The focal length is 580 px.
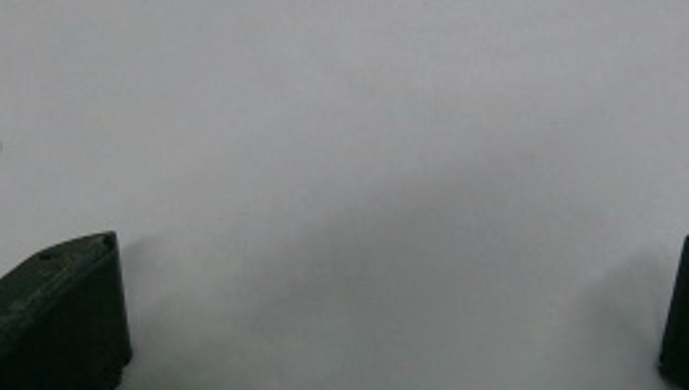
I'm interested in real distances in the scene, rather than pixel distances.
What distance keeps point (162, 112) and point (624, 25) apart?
108 millimetres

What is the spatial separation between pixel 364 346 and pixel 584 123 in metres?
0.07

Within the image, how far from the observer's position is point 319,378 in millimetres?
99

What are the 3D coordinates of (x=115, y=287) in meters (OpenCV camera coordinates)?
(-0.033, 0.014, 0.083)

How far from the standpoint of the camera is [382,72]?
0.13m

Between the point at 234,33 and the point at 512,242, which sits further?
the point at 234,33

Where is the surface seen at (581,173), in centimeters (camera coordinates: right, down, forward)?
(4.8, -0.4, 11.7)

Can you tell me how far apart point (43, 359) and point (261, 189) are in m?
0.06

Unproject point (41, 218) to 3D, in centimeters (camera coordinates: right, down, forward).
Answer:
(-6.0, 0.5, 11.3)

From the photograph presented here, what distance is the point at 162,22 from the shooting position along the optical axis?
137mm

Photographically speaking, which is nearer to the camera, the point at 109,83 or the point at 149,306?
the point at 149,306

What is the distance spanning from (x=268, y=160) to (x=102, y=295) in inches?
1.92

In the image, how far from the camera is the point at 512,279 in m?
0.11

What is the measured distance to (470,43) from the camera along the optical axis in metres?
0.13

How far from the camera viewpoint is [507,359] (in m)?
0.10

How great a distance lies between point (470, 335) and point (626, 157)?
51mm

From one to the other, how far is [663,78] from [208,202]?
103mm

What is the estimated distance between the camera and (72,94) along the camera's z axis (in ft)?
0.42

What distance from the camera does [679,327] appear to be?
0.08m

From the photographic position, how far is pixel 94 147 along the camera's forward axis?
0.12m
